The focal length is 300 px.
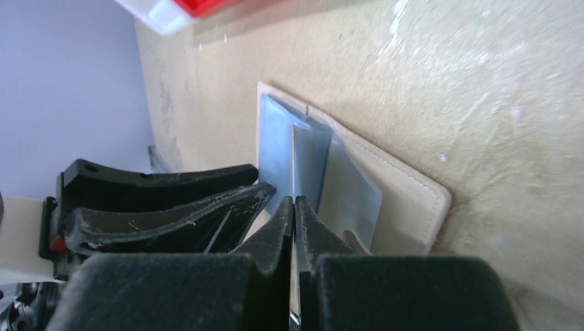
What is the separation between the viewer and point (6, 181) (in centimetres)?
60.7

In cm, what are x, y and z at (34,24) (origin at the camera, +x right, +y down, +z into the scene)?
(-50.3, -27.9, 56.5)

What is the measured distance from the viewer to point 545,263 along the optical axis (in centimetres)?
9.9

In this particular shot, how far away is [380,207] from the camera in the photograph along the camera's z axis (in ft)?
0.51

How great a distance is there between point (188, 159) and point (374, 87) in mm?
387

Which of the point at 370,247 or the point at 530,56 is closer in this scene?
the point at 530,56

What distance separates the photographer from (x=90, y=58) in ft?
2.06

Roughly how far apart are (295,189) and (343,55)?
0.261 feet

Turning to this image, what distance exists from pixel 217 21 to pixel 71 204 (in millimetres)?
196

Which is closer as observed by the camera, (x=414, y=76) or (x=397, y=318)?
(x=397, y=318)

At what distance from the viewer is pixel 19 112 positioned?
589mm

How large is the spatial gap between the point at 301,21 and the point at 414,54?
0.268 feet

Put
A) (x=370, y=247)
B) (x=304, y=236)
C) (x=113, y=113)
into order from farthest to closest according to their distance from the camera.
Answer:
(x=113, y=113)
(x=370, y=247)
(x=304, y=236)

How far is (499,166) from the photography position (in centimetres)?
10.5

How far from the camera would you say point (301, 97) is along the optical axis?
0.19 meters

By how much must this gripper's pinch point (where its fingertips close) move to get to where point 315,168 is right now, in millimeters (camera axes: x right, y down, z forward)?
(12, -16, 28)

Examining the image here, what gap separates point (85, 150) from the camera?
671mm

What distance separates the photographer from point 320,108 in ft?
0.59

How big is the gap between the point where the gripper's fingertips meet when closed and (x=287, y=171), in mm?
45

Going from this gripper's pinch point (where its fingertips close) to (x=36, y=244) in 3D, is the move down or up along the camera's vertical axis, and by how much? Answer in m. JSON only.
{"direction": "down", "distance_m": 0.028}

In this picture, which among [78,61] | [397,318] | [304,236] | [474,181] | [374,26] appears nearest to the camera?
[397,318]

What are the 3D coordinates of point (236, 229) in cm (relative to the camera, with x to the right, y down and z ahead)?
(-3.7, 3.6, 18.3)

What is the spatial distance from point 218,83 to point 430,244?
25.0 cm

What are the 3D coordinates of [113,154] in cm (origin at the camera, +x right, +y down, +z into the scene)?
(-43.7, -3.9, 70.6)

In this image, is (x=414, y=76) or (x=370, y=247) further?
(x=370, y=247)

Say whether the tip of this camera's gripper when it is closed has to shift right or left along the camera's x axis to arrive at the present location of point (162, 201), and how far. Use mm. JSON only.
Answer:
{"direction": "left", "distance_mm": 92}

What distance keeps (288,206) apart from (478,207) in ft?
0.24
